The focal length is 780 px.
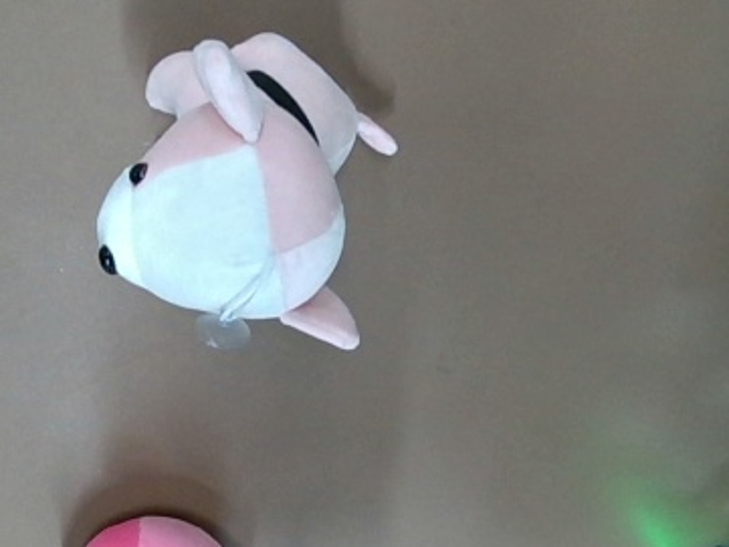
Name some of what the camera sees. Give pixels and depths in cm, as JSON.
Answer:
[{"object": "dog", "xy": [237, 212], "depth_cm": 33.5}]

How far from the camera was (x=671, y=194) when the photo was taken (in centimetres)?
58.3

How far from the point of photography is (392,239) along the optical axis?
0.54 metres

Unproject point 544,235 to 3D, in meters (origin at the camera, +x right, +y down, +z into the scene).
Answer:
(0.128, -0.027, 0.574)

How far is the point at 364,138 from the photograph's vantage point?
1.556ft

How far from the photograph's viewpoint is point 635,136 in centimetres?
55.1

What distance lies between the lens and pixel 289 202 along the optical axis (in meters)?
0.34

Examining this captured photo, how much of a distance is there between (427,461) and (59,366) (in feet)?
1.02

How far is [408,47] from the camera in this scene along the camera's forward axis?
18.84 inches

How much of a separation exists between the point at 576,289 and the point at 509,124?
0.15m

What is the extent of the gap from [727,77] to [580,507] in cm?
40.9

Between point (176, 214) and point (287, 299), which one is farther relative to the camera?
point (287, 299)

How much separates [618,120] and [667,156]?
5.3cm

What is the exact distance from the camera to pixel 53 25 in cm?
42.1

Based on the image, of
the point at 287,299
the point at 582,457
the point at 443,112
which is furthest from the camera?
the point at 582,457

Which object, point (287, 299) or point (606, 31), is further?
point (606, 31)

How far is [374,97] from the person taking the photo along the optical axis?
0.49 metres

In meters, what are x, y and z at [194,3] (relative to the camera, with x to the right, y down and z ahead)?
(-0.095, -0.151, 0.434)
